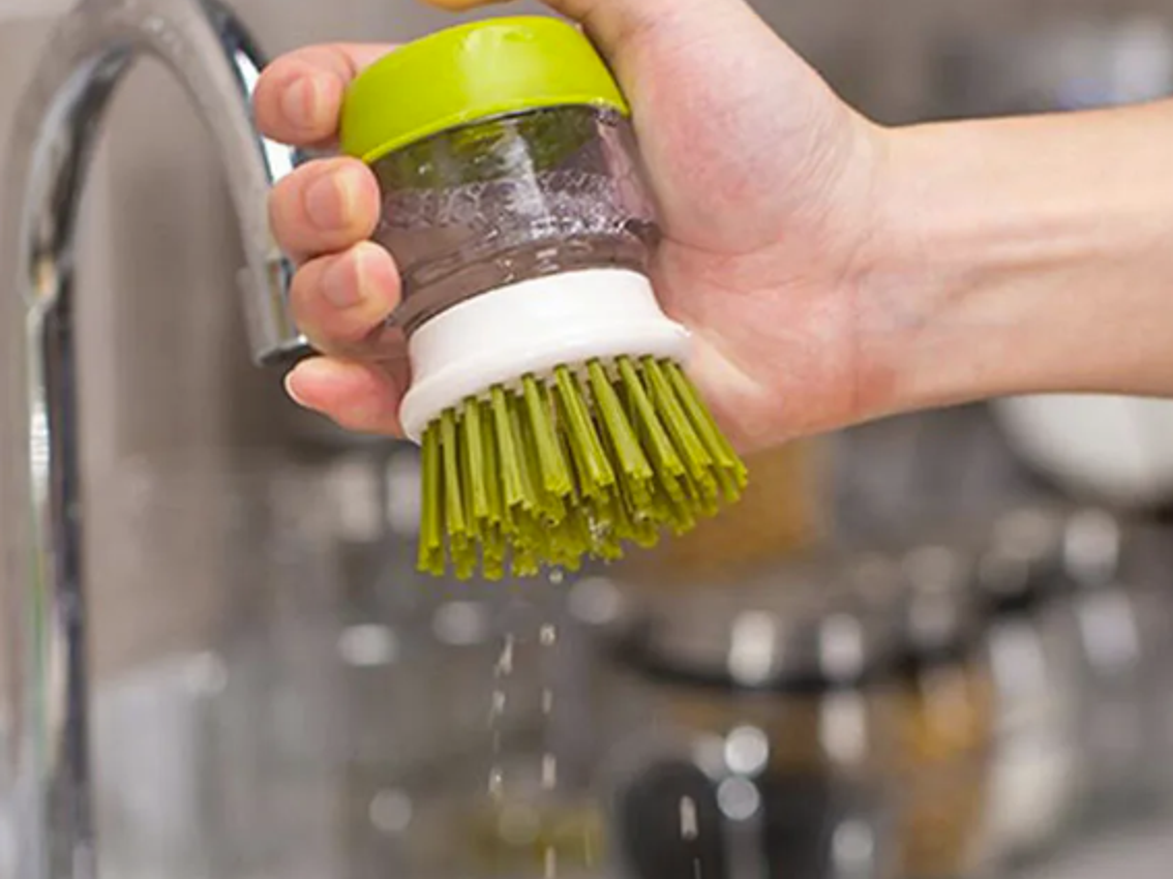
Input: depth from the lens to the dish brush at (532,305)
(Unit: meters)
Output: 0.650 m
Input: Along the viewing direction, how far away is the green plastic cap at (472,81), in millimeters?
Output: 653 mm
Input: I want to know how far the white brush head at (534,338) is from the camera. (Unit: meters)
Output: 0.646 m
